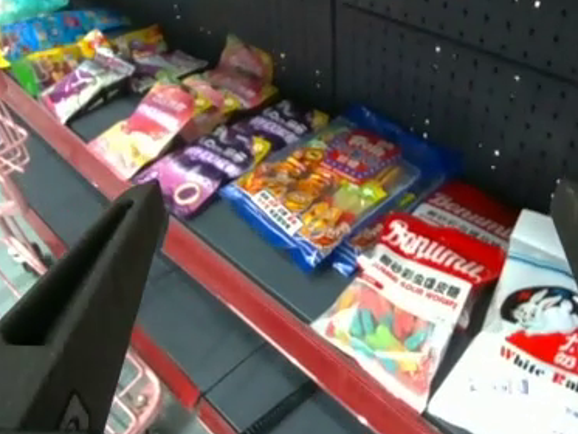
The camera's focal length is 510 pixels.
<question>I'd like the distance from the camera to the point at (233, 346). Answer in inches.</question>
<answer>about 36.9 inches</answer>
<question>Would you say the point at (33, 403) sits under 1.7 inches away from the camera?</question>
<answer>no</answer>
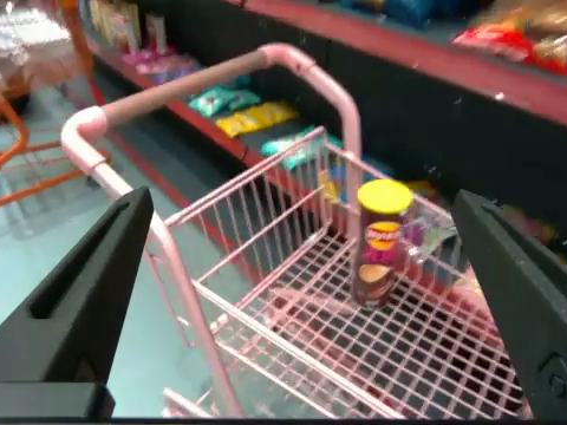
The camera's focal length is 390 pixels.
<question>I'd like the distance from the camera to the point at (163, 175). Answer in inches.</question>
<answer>about 62.9 inches</answer>
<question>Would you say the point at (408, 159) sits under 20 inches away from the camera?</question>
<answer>no</answer>
